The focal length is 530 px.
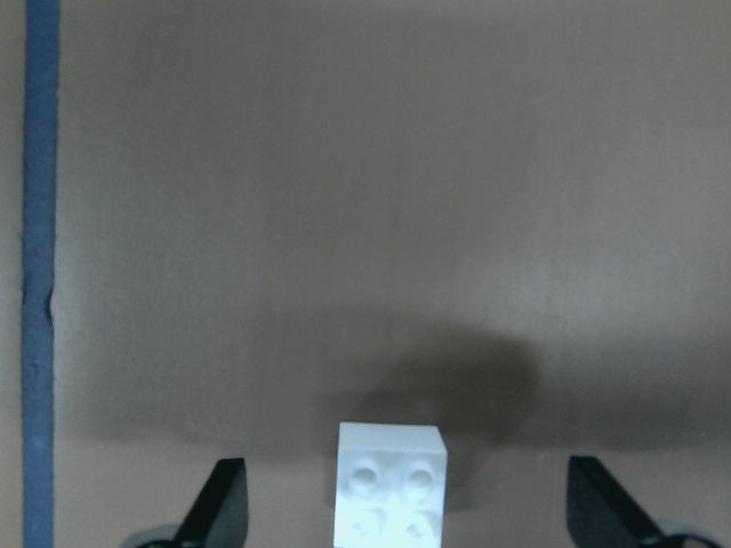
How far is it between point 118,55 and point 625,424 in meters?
0.199

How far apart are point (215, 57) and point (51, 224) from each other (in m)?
0.072

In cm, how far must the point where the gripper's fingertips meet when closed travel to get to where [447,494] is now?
2.7

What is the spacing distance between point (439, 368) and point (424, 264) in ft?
0.113

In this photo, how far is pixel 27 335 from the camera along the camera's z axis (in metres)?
0.168

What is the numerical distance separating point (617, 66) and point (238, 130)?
0.119m

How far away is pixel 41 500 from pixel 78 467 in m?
0.017

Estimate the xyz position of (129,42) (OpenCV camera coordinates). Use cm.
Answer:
(-7.2, -7.0, 15.9)

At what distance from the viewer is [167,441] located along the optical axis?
0.173 meters

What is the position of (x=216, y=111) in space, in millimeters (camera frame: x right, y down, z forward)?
(-46, -50, 162)

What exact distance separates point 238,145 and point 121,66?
0.042 metres

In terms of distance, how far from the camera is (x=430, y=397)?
0.569ft

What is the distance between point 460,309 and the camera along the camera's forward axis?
170 mm

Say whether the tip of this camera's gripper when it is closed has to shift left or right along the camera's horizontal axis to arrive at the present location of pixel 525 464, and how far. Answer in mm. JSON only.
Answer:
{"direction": "right", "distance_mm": 40}

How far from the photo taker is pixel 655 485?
0.178 m

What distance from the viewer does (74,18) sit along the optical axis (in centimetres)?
15.8

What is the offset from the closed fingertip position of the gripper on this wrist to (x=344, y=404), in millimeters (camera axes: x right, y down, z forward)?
(-20, -15, 13)

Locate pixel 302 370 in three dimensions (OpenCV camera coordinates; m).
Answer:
(-0.021, 0.030, 0.171)

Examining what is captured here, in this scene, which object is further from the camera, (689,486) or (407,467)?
(689,486)

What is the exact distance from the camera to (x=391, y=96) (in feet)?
0.534

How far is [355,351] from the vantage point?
171 millimetres

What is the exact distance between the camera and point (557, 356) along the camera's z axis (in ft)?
0.566

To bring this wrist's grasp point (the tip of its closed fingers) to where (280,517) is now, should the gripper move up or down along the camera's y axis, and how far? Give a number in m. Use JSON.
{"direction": "down", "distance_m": 0.023}
